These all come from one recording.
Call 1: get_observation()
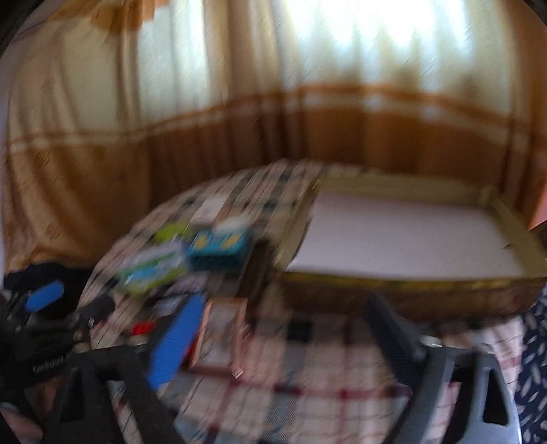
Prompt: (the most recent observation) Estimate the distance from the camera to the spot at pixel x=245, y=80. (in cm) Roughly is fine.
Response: 57 centimetres.

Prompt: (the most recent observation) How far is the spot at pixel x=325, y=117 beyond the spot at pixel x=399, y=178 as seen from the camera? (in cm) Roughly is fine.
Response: 23 centimetres.

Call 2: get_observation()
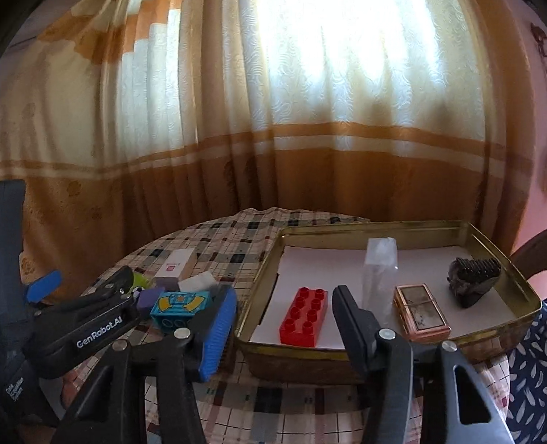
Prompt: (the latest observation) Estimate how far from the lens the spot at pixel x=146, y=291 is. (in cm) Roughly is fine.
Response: 25 centimetres.

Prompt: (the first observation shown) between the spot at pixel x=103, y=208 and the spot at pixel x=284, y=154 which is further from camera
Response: The spot at pixel x=103, y=208.

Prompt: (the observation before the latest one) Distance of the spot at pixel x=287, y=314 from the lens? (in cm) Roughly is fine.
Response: 19 centimetres.

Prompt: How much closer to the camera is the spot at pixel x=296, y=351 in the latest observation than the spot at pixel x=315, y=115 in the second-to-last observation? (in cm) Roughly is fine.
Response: 39 centimetres.

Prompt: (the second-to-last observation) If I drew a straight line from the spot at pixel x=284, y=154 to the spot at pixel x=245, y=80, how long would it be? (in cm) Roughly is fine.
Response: 27 centimetres.

